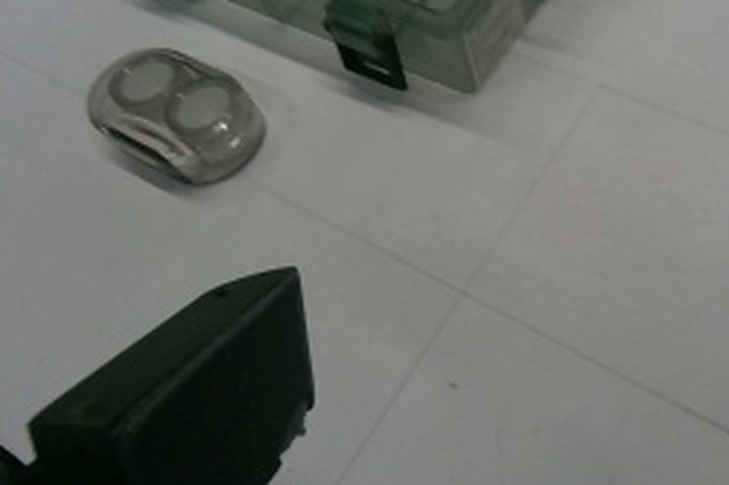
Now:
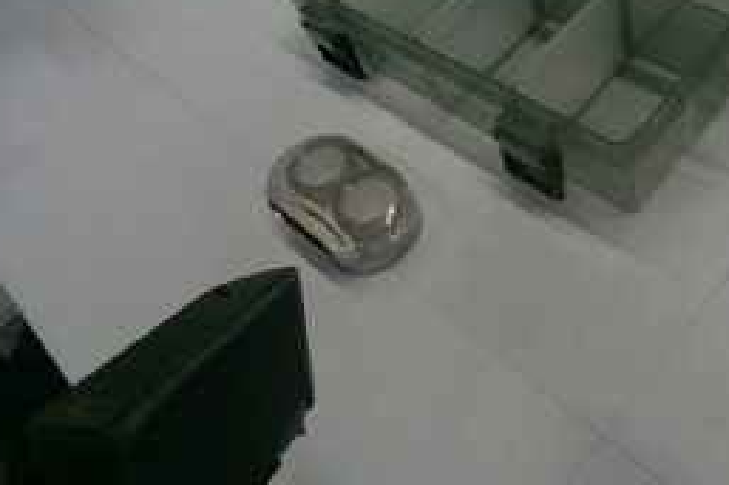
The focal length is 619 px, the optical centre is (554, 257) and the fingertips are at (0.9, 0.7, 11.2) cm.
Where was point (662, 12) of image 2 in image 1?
out of view
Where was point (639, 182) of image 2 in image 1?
[473, 59]
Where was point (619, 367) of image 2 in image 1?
[472, 230]
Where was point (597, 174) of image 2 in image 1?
[433, 59]
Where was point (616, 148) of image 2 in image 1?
[441, 17]
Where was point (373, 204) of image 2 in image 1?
[208, 110]
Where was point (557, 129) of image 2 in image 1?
[385, 9]
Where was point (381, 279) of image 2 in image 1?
[228, 186]
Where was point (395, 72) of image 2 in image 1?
out of view
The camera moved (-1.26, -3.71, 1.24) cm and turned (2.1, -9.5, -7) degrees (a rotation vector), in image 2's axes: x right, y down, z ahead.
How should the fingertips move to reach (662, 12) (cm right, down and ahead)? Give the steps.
Same point in image 1: out of view, so can't triangulate
Depth by eye ≈ 22.6 cm
Right of the camera = (x - centre x) × depth / focal length = (662 - 554) × 22.6 / 619 = 3.9 cm
Down from the camera = (y - centre y) × depth / focal length = (12 - 257) × 22.6 / 619 = -8.9 cm
Offset = (right, down, depth) - fingertips = (3.9, -8.9, 22.6) - (0.9, 0.7, 11.2) = (3.0, -9.6, 11.4) cm
If I closed now, would that point be between the fingertips? no
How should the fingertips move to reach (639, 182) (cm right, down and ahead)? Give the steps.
Same point in image 1: (473, 59)
Lens distortion: small
Without the rotation = (473, 59) rotated by (-2.1, 9.5, 7) degrees = (599, 83)
Disparity in y = 83 - 182 = -99 px
Pixels from centre = 83 - 257 = -174 px
Depth = (focal length × move down - pixels from centre × move ahead) / disparity = (619 × (-3.71) - (-174) × 1.24) / (-99) = (-2296.49 - (-215.76)) / (-99) = -2080.73 / (-99) = 21.0 cm
Right of the camera = (x - centre x) × depth / focal length = (639 - 554) × 21.0 / 619 = 2.9 cm
Down from the camera = (y - centre y) × depth / focal length = (182 - 257) × 21.0 / 619 = -2.5 cm
Offset = (right, down, depth) - fingertips = (2.9, -2.5, 21.0) - (0.9, 0.7, 11.2) = (2.0, -3.2, 9.8) cm
If I closed now, would that point be between the fingertips? no
